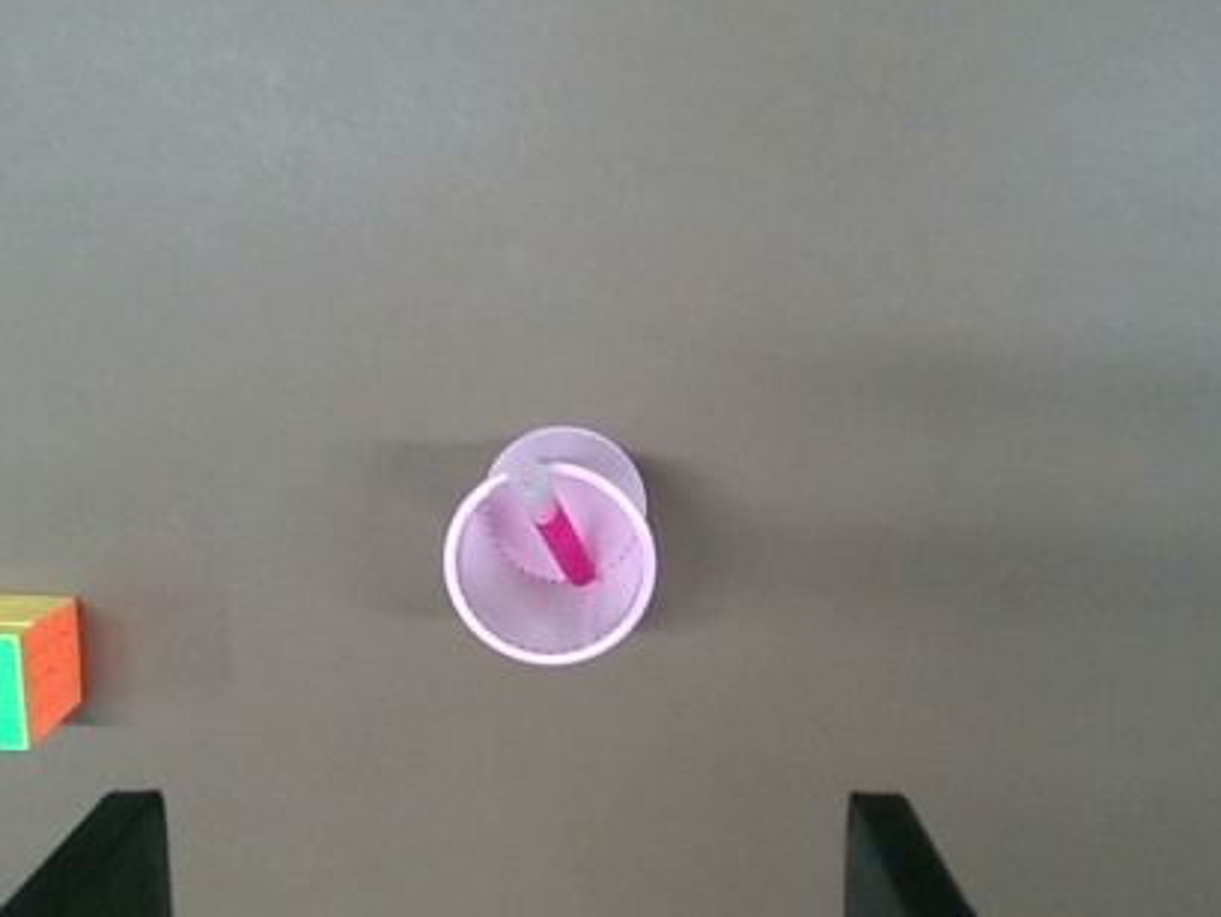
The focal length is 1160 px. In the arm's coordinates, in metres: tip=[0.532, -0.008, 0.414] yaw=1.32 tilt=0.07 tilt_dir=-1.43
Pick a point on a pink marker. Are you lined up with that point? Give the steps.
Pink marker: pixel (528, 477)
Going straight down, the gripper lands at: (608, 489)
Offset right in the picture ≈ -0.033 m
Offset up in the picture ≈ 0.006 m
Picture right, in the arm's axes = (cos(yaw), sin(yaw)) = (cos(1.32), sin(1.32)) = (0.248, 0.969)
Picture up, in the arm's axes = (-sin(yaw), cos(yaw)) = (-0.969, 0.248)
Move = offset right × picture right + offset up × picture up = -0.033 × (0.248, 0.969) + 0.006 × (-0.969, 0.248) = (-0.014, -0.030) m
New position = tip + move = (0.532, -0.008) + (-0.014, -0.030) = (0.518, -0.038) m
Distance to move = √((-0.014)² + (-0.030)²) = 0.033 m
Lined up (within 0.02 m)? 0.033 ≥ 0.02, so no
